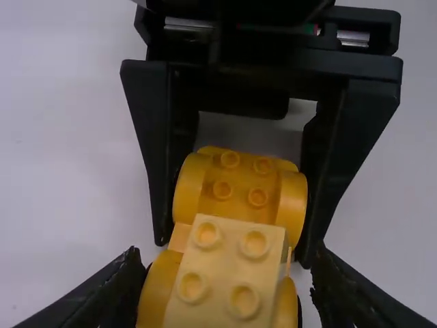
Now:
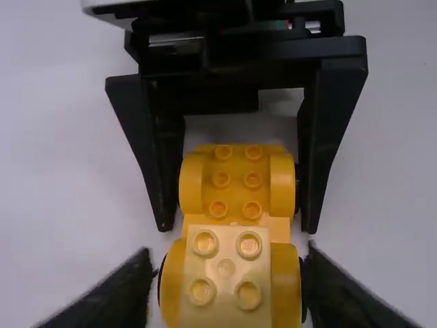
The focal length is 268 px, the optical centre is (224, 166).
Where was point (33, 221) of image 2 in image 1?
[17, 188]
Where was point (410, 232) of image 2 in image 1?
[416, 243]
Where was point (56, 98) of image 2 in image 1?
[53, 56]
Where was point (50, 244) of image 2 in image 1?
[36, 215]
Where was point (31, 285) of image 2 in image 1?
[11, 259]
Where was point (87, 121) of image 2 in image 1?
[87, 86]
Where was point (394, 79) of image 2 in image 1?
[409, 91]
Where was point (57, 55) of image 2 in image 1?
[56, 9]
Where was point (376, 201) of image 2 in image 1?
[386, 208]
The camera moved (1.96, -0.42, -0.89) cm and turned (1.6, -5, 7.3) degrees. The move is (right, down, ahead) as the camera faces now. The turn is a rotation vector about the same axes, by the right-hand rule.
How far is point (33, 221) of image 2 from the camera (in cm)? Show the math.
Same point in image 1: (17, 188)
Lens distortion: small
With the camera's turn undone = (17, 188) rotated by (-1.6, 5, -7.3) degrees = (56, 217)
Parallax in x = 56 - 33 = 23 px
Pixels from centre = 56 - 224 = -168 px
Depth = (focal length × move right - pixels from centre × move ahead) / parallax = (268 × 1.96 - (-168) × (-0.89)) / 23 = (525.28 - 149.52) / 23 = 375.76 / 23 = 16.3 cm
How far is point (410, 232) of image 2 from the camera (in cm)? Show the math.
Same point in image 1: (416, 243)
Lens distortion: small
With the camera's turn undone = (416, 243) rotated by (-1.6, 5, -7.3) degrees = (465, 228)
Parallax in x = 465 - 410 = 55 px
Pixels from centre = 465 - 224 = 241 px
Depth = (focal length × move right - pixels from centre × move ahead) / parallax = (268 × 1.96 - 241 × (-0.89)) / 55 = (525.28 - (-214.49)) / 55 = 739.77 / 55 = 13.5 cm
